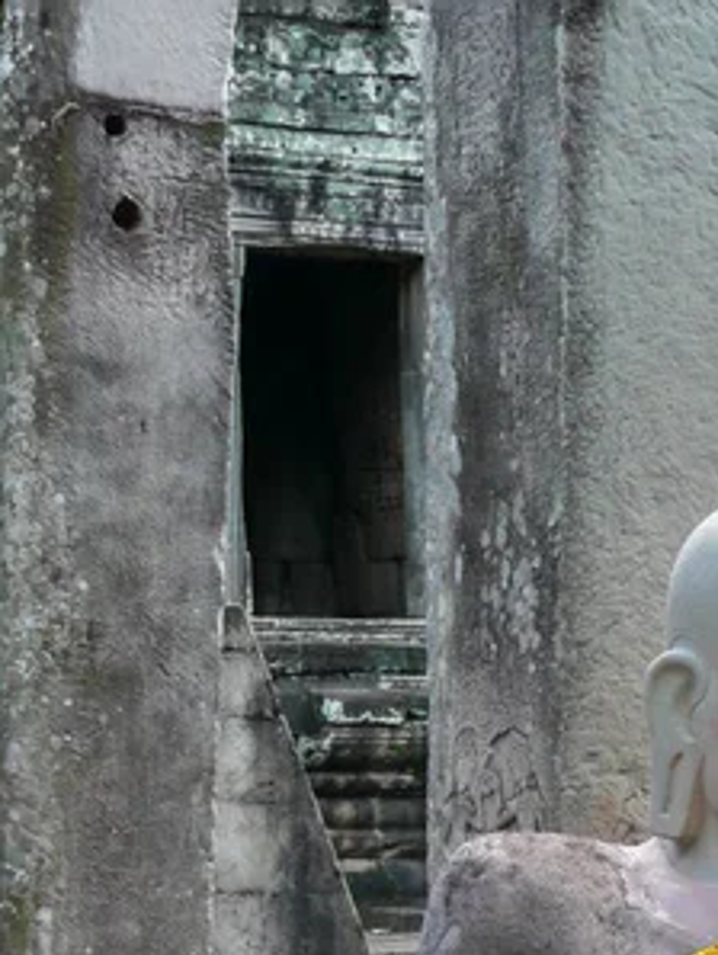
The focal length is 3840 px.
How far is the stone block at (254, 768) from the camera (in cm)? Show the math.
Edge pixels: (258, 719), (258, 806)
Physical span ≈ 19.6 cm
Span in pixels = 806 - 719 = 87 px
Depth = focal length · physical span / span in pixels = 3840 · 19.6 / 87 = 865.1 cm
